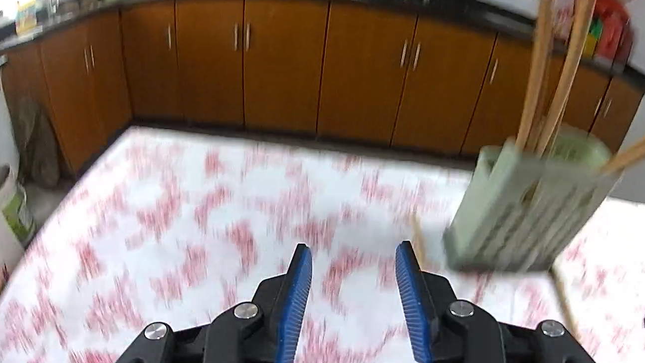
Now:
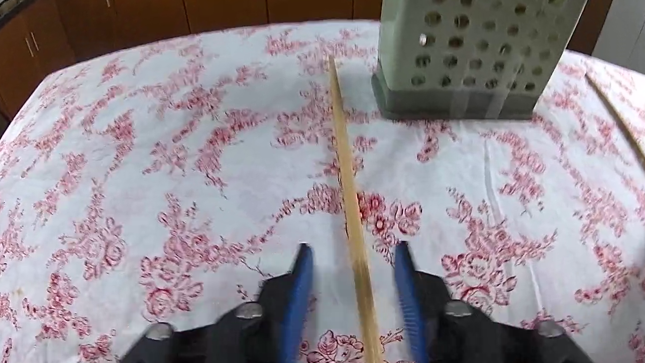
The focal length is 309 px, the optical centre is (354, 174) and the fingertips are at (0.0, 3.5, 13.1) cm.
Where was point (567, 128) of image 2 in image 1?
[571, 279]
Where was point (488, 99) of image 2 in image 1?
[522, 259]
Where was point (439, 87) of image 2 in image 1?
[493, 254]
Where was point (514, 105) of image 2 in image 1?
[538, 263]
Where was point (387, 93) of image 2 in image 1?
[459, 253]
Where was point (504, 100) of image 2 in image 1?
[533, 261]
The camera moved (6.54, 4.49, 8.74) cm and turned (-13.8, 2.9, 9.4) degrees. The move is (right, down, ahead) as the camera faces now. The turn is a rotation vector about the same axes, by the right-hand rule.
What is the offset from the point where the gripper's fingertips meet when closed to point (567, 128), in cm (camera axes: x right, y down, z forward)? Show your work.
Same point in image 1: (571, 279)
Lens distortion: too large to triangulate
Depth by eye ≈ 21.2 cm
Right of the camera ≈ 17.9 cm
Down from the camera ≈ -3.8 cm
Offset = (right, down, depth) - fingertips = (17.9, -3.8, 21.2) - (0.0, 3.5, 13.1) = (17.9, -7.3, 8.1) cm
Between the fingers? no
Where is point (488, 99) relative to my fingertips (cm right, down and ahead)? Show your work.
Same point in image 1: (522, 259)
Lens distortion: too large to triangulate
Depth by eye ≈ 19.4 cm
Right of the camera ≈ 9.2 cm
Down from the camera ≈ -5.2 cm
Offset = (right, down, depth) - fingertips = (9.2, -5.2, 19.4) - (0.0, 3.5, 13.1) = (9.2, -8.7, 6.3) cm
Between the fingers? no
